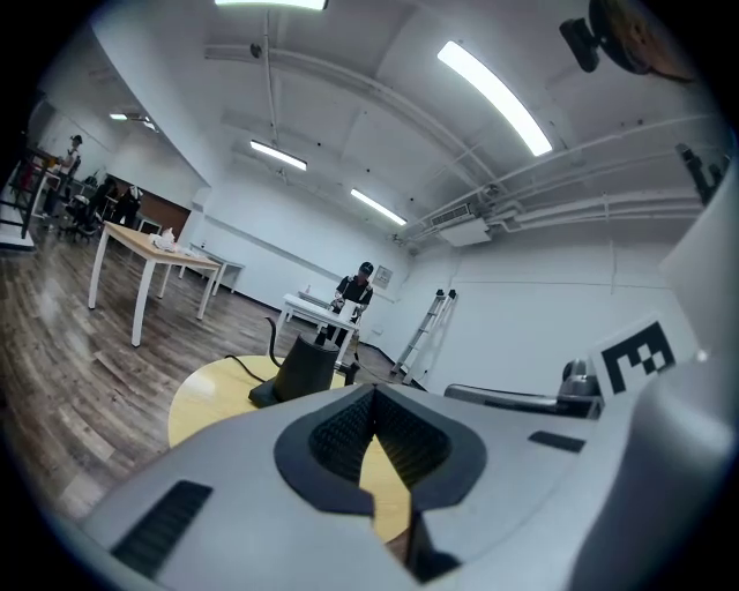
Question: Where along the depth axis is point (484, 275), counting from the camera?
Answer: 9.5 feet

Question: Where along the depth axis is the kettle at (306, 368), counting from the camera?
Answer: 1.2 feet

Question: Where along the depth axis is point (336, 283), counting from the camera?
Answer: 15.6 feet

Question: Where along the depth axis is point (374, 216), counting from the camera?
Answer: 15.1 feet

